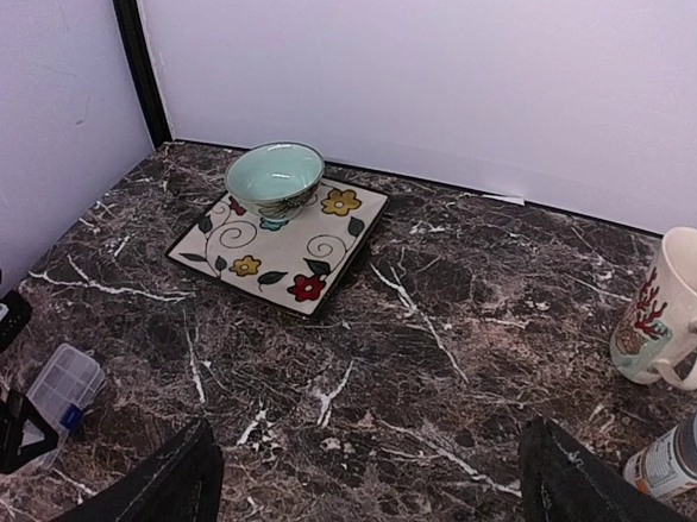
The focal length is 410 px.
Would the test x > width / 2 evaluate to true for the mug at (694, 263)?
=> Yes.
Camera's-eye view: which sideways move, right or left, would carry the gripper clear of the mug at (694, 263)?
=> Left.
